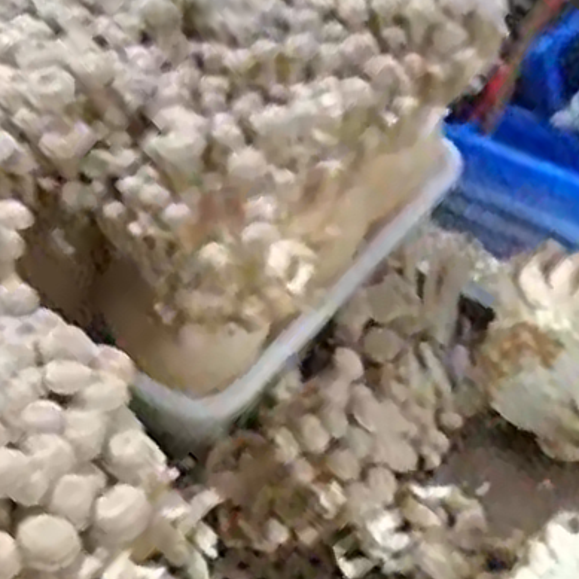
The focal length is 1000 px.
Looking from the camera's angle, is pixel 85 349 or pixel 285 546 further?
pixel 285 546

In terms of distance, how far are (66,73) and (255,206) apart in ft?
0.566

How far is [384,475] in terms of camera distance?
2.541 feet

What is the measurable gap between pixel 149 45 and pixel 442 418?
0.401 meters

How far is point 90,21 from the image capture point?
83.4cm

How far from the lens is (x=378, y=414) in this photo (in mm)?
782

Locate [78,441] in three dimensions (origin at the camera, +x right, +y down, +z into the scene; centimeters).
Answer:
(-10.6, 7.6, 49.3)

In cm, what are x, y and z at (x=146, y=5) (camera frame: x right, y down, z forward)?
(-11.7, -23.0, 83.8)

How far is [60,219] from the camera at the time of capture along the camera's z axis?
29.85 inches

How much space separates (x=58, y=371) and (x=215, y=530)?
316 mm

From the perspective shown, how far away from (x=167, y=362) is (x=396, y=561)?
246mm

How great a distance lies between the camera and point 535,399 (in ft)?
2.810

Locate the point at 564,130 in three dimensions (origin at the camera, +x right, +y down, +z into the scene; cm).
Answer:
(66.9, -38.3, 254.0)

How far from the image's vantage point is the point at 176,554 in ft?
2.495

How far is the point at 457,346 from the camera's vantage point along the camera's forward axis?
1.001 m

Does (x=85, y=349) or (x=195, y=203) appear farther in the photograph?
(x=195, y=203)

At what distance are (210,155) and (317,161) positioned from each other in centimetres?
8.2

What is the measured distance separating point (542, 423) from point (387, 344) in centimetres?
15.0

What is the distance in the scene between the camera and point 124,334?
81.0 centimetres

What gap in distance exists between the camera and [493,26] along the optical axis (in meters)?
0.928
